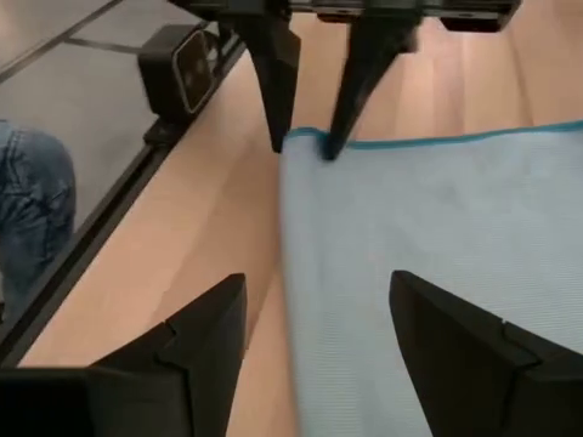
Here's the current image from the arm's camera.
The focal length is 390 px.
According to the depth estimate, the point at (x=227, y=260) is 20 cm from the camera.
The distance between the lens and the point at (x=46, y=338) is 17 cm.
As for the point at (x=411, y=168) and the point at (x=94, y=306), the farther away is the point at (x=411, y=168).
